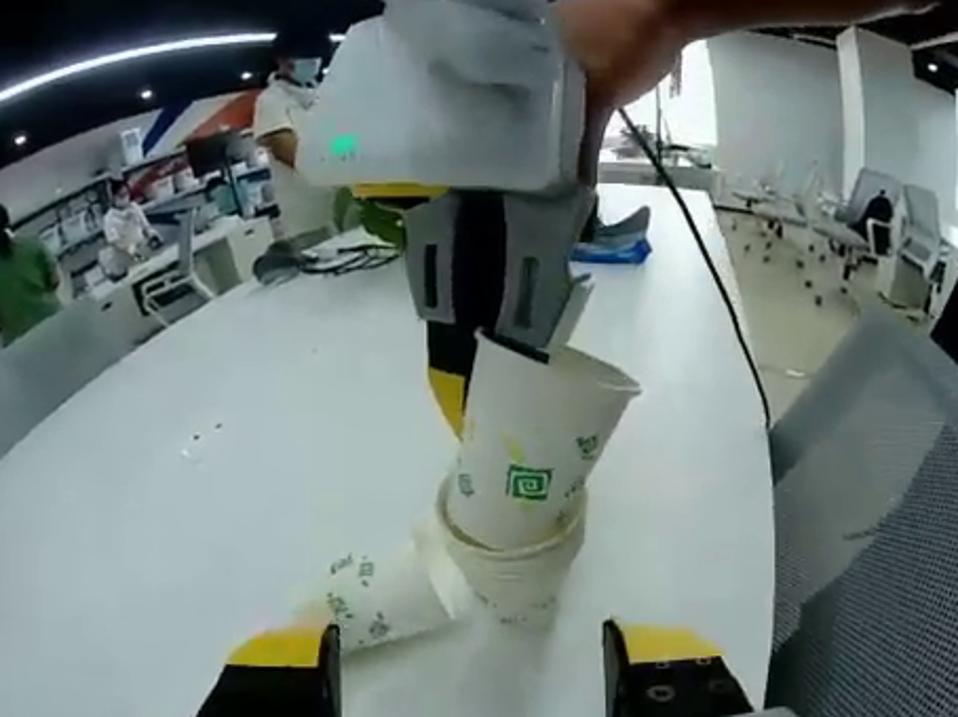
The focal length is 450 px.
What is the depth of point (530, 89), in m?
0.093
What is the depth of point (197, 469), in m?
0.434
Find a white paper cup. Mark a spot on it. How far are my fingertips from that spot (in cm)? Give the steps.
Where the fingertips would meet: pixel (456, 592), depth: about 12.4 cm
White paper cup: pixel (518, 583), depth: about 20.6 cm
Forward = object depth - fingertip depth = 20.6 - 12.4 = 8.2 cm
Right of the fingertips: about 2.8 cm
Down from the fingertips: about 2.8 cm
Distance = sqrt(forward^2 + right^2 + down^2) = sqrt(8.2^2 + 2.8^2 + 2.8^2) = 9.1 cm
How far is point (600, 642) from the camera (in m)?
0.242
